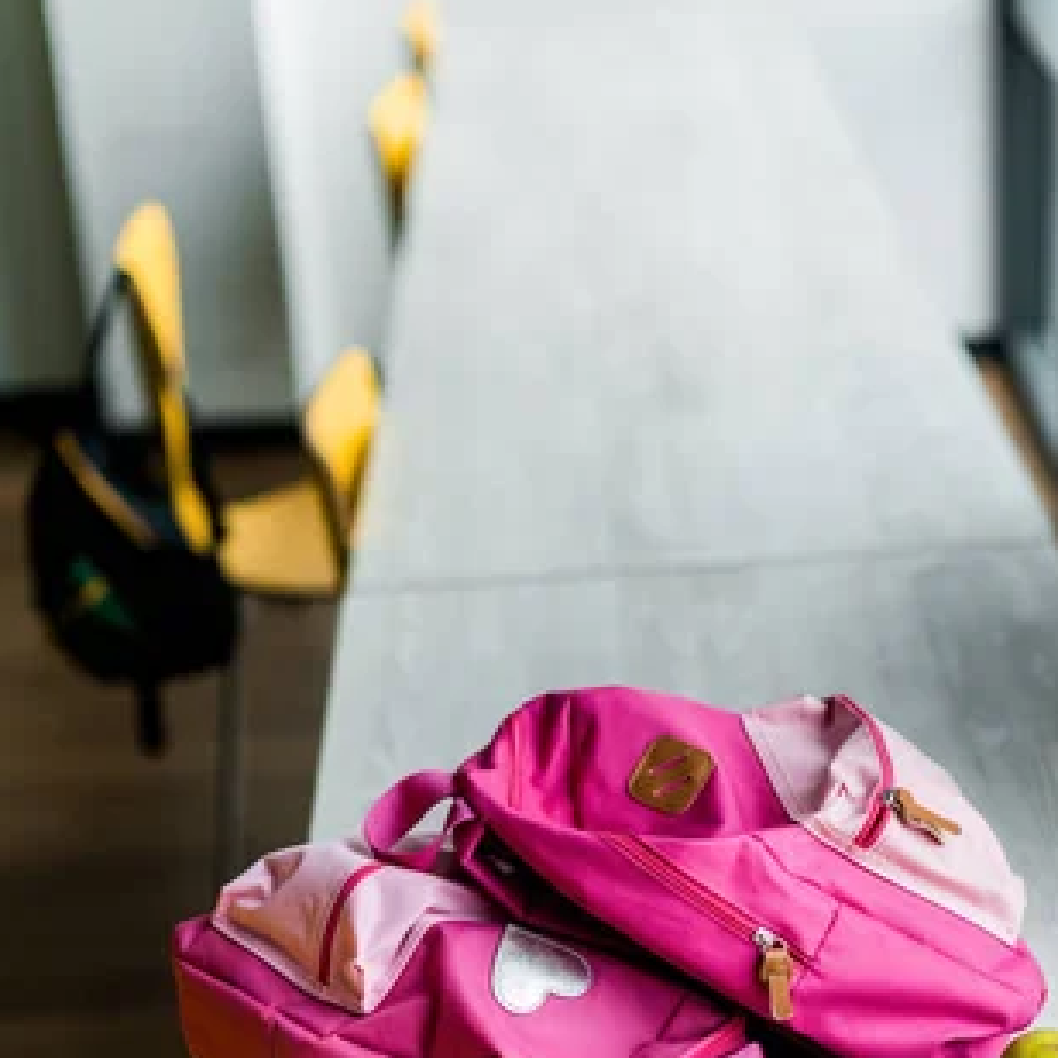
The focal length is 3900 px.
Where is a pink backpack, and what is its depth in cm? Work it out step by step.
Position in the image: (760, 867)
Opposite edges: (410, 778), (1042, 984)
Apparent span = √((1042 - 410)² + (984 - 778)²) = 665 px
Real span ≈ 37.2 cm
Distance = focal length × real span / apparent span = 3900 × 37.2 / 665 = 218.2 cm
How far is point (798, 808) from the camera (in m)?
2.243
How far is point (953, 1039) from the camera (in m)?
2.152
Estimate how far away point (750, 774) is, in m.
2.276
